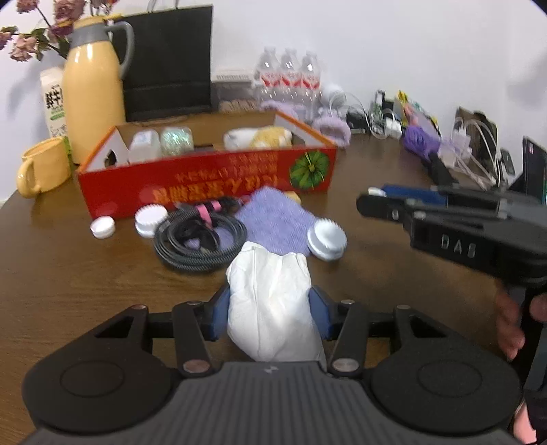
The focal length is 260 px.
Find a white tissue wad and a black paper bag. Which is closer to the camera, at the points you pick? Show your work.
White tissue wad: at (270, 322), depth ≈ 12.5 cm
Black paper bag: at (168, 79), depth ≈ 49.7 cm
Comparison: 12.5 < 49.7
Answer: white tissue wad
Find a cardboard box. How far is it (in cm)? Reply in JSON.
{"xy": [115, 190], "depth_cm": 24.8}
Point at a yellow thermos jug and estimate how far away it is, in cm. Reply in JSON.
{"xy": [94, 74], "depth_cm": 32.7}
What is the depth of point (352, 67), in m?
0.687
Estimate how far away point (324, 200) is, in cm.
34.3
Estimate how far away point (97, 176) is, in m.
0.230
